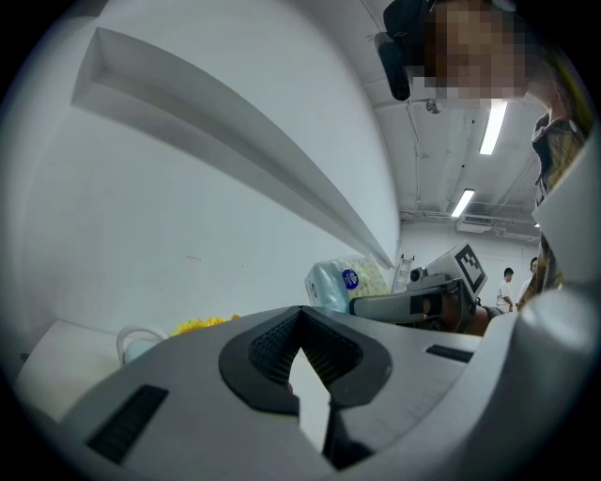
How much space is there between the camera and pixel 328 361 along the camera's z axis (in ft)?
0.228

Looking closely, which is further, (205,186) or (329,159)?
(329,159)

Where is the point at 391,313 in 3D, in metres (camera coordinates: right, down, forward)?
(0.101, 0.083, 0.131)

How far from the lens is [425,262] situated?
3.207 metres

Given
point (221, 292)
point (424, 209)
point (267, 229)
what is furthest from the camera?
point (424, 209)

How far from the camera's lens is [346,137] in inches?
26.42

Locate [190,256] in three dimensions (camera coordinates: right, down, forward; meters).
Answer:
(-0.320, 0.054, 0.350)

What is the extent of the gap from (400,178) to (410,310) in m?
3.082

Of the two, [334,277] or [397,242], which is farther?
[397,242]

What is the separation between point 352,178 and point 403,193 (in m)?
2.819

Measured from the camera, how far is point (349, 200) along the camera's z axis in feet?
2.396

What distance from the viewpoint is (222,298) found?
16.91 inches

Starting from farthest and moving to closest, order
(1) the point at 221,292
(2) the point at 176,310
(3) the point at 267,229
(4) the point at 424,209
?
(4) the point at 424,209, (3) the point at 267,229, (1) the point at 221,292, (2) the point at 176,310

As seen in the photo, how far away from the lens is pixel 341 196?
2.245ft

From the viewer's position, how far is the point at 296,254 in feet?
2.249

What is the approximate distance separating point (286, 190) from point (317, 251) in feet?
1.301

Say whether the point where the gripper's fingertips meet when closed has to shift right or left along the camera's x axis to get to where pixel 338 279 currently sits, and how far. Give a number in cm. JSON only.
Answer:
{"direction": "right", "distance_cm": 3.6}

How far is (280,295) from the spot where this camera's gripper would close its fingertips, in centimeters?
57.3

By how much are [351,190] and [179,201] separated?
77.0 cm

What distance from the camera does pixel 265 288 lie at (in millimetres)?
565

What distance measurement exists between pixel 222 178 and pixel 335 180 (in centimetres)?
46.2

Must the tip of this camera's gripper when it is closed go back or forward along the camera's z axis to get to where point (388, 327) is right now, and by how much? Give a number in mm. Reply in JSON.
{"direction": "back", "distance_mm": 49}

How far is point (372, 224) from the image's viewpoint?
3.730 feet

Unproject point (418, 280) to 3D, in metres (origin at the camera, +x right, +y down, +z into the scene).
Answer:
(0.175, 0.062, 0.170)

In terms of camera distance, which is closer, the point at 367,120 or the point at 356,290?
the point at 356,290

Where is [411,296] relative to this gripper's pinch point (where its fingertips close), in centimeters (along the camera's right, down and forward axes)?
(11.2, 0.9, 1.3)

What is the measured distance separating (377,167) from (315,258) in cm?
116.9
